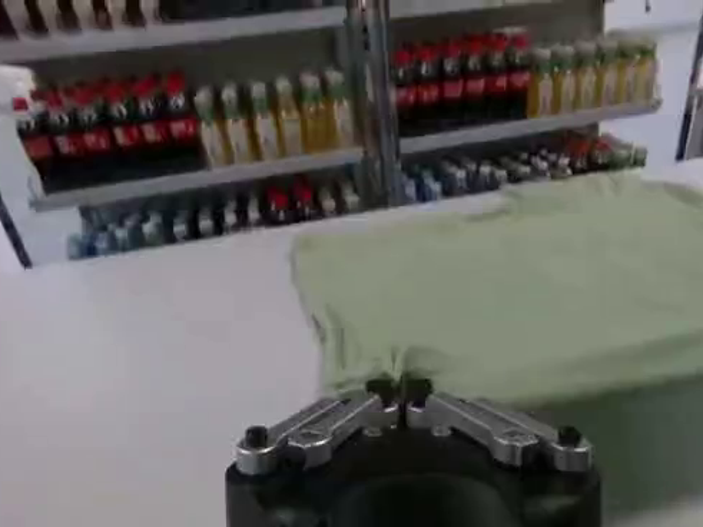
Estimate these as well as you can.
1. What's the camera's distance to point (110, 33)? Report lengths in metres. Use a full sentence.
Relative to the camera, point (110, 33) sits at a depth of 1.157 metres.
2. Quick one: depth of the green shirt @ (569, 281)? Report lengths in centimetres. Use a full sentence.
The green shirt @ (569, 281) has a depth from the camera of 45.0 centimetres.
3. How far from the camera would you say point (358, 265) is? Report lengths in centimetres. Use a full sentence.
Point (358, 265) has a depth from the camera of 52.9 centimetres.
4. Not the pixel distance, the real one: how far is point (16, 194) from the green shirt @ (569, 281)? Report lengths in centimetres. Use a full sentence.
The green shirt @ (569, 281) lies at a distance from point (16, 194) of about 184.0 centimetres.
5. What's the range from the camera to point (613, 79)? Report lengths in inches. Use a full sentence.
Looking through the camera, point (613, 79) is about 56.1 inches away.
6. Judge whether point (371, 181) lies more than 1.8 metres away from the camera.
No.
